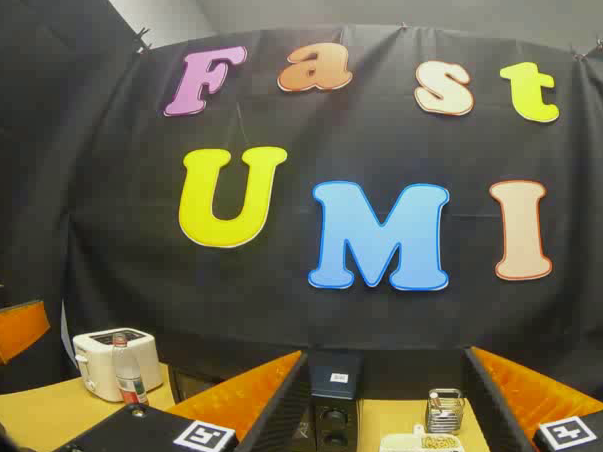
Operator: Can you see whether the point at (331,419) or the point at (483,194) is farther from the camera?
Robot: That's the point at (483,194).
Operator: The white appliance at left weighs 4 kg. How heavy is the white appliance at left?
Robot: 4 kg
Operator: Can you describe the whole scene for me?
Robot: A black sheet hangs as a backdrop with colorful cutout letters on it spelling "Fast UMI". Below it, a white toaster-like appliance and a clear bottle with a red cap sit on a yellowish surface at left, with a black boxy item near the middle and a small metal item to the right. Orange and black gripper fingers with black-and-white square markers reach in from the bottom edge.
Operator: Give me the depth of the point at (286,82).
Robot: Estimated at 101.2 centimetres.
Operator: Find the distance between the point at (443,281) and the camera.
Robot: 75.2 centimetres or so.
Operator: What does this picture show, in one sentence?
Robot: A gripper's view of a black backdrop with colorful "Fast UMI" lettering, with a few household items lined up below it.
